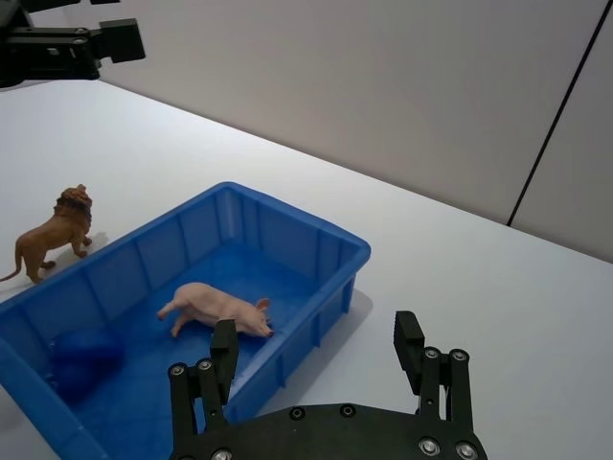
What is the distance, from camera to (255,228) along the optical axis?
15.51 inches

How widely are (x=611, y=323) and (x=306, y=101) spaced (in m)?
0.456

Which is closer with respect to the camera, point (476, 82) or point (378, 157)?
point (476, 82)

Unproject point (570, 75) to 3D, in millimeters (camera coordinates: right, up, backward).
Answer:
(262, 153, -368)

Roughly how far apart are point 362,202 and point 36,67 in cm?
37.9

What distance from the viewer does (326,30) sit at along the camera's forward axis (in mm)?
495

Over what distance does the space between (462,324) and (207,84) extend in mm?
567

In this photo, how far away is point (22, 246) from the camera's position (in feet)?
1.141

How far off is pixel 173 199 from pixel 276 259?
19.0 centimetres

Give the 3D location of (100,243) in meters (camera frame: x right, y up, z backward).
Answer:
(-0.232, -0.015, -0.425)

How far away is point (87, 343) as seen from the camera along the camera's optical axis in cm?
27.1

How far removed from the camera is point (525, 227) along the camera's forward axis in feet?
1.532

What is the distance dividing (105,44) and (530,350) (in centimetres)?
38.6

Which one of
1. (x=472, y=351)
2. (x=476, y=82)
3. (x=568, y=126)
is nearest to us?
(x=472, y=351)

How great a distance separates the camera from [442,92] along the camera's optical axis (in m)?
0.448

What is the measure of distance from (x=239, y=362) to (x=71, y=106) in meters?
0.664

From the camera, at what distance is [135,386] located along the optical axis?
288 millimetres

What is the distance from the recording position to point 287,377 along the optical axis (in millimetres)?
295

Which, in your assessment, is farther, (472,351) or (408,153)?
(408,153)

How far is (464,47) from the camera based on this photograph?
1.349 feet

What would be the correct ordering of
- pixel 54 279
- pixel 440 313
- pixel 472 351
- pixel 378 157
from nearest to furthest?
pixel 54 279 < pixel 472 351 < pixel 440 313 < pixel 378 157

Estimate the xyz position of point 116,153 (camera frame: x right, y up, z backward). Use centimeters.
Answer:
(-29.5, 12.0, -58.7)

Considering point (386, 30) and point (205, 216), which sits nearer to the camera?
point (205, 216)
